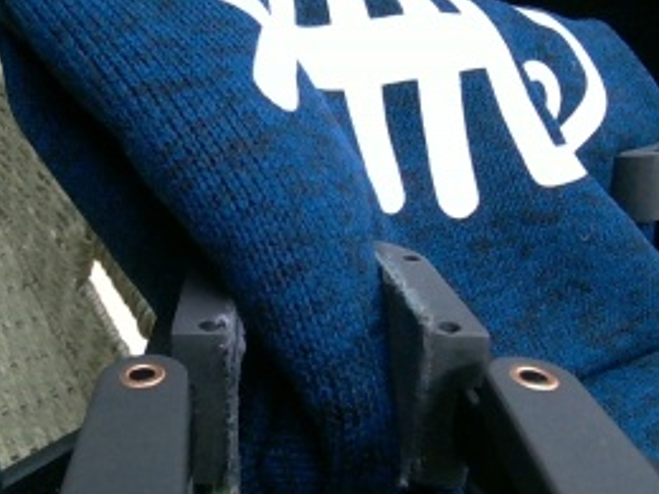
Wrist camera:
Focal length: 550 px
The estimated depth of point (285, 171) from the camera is 0.083 meters.
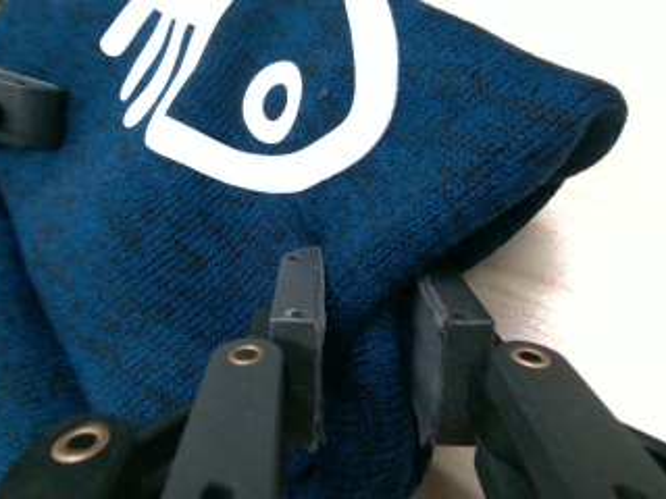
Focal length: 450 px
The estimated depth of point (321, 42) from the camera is 0.092 meters.
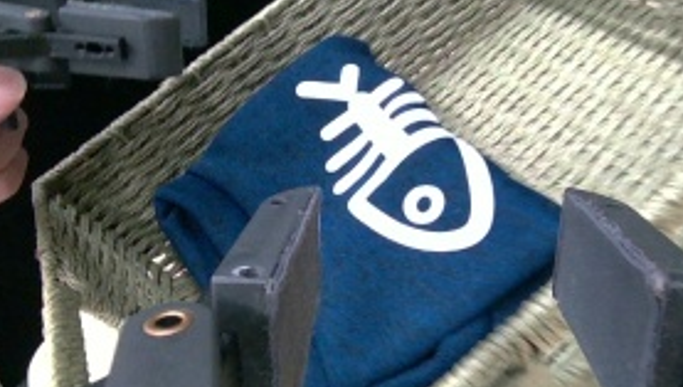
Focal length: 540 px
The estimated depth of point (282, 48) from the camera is 0.342 meters.
